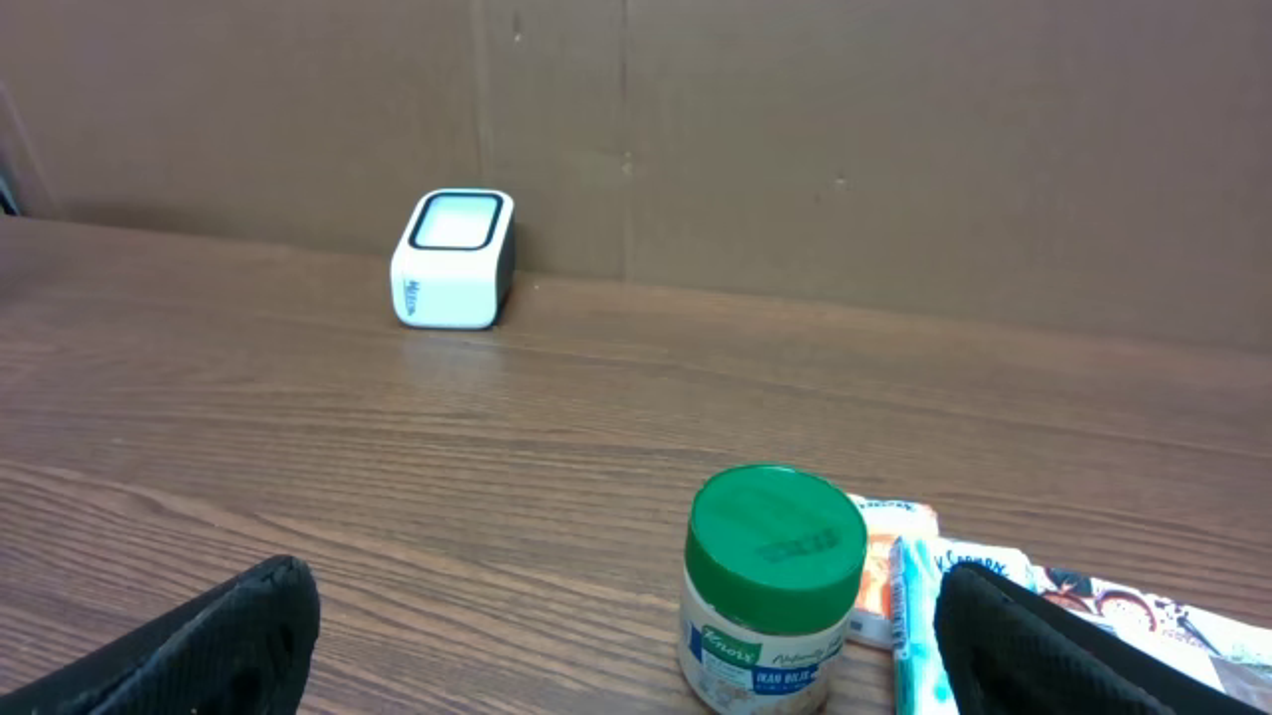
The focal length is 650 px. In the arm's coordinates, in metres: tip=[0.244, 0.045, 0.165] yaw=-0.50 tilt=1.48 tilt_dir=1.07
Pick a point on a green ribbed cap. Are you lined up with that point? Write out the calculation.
Green ribbed cap: pixel (776, 545)
Going straight down, the gripper lands: below the image
Error right in the image ~ 0.053 m
Error up in the image ~ 0.099 m
Image right, in the arm's axes = (cos(yaw), sin(yaw)) = (cos(-0.50), sin(-0.50)) = (0.878, -0.479)
Image up, in the arm's axes = (-sin(yaw), cos(yaw)) = (0.479, 0.878)
Move = error right * image right + error up * image up = 0.053 * (0.878, -0.479) + 0.099 * (0.479, 0.878) = (0.094, 0.062) m
Goal = tip + move = (0.244, 0.045) + (0.094, 0.062) = (0.338, 0.107) m
Distance to move = sqrt(0.094**2 + 0.062**2) = 0.113 m
Lined up (within 0.02 m)? 0.113 >= 0.02, so no
